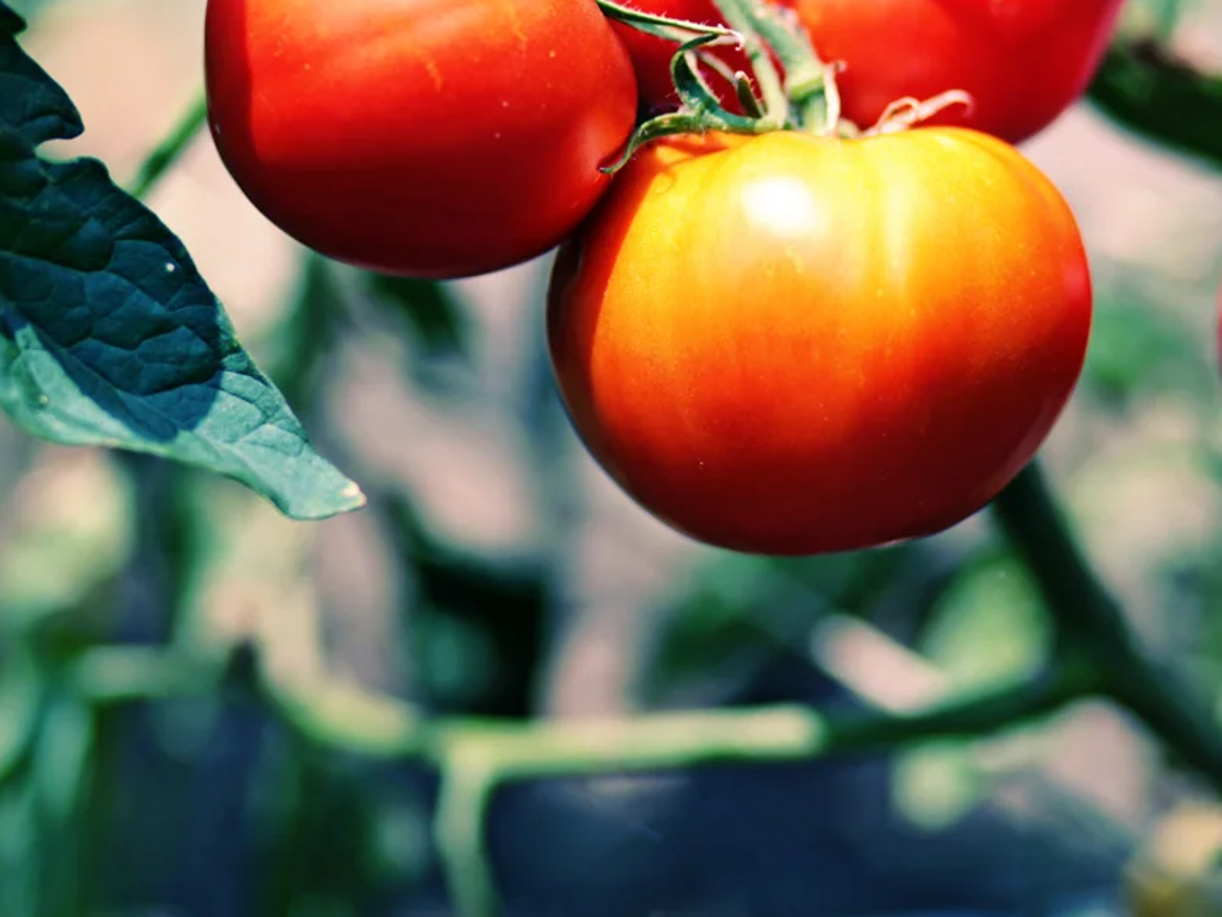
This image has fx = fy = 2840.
Width across the orange tomato seen at 820,331, please.
Answer: 0.064 metres
How much distance separates the camera from the orange tomato seen at 820,331?
Answer: 0.334 metres
